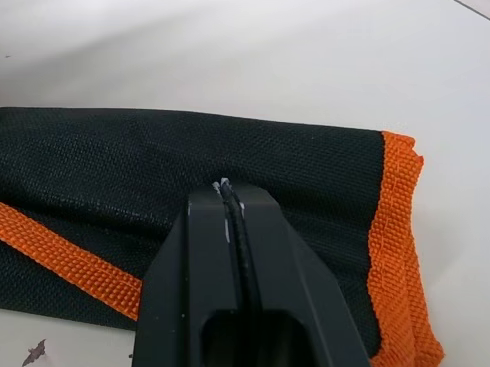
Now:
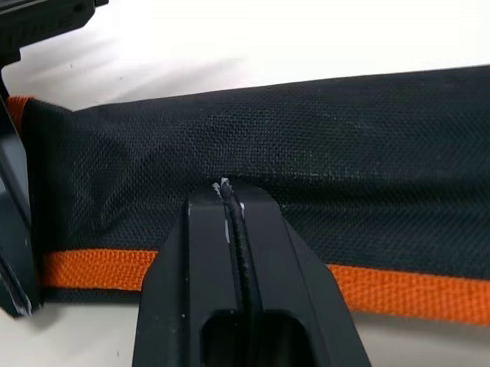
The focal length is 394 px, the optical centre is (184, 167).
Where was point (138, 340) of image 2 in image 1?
on the gripper
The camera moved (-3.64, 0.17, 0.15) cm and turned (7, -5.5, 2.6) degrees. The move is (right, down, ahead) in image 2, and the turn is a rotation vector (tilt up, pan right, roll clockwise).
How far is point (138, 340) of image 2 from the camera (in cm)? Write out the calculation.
Same point in image 1: it moves with the camera, so can't triangulate
Estimated depth ≈ 5.6 cm
